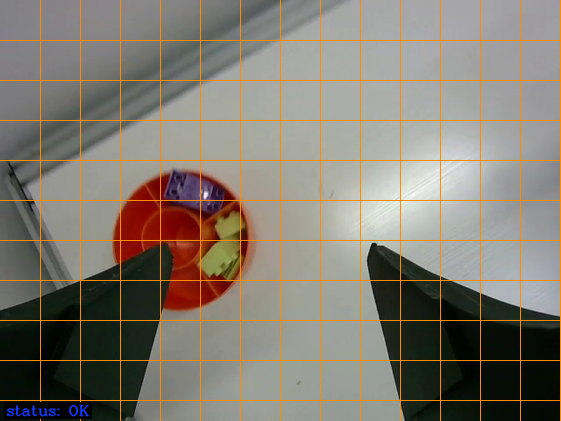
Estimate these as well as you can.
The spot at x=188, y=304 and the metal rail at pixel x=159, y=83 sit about 31.6 cm from each other.
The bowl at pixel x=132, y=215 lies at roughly 38.4 cm from the camera.
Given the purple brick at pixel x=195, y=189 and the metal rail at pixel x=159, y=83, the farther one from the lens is the metal rail.
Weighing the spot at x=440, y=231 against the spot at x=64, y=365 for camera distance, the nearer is the spot at x=64, y=365.
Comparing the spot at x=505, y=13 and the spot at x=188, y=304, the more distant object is the spot at x=505, y=13.
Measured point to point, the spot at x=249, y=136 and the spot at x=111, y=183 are 20.1 cm apart.
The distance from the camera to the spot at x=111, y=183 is 47.1 cm.
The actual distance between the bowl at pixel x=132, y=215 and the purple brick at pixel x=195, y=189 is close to 8.1 cm.
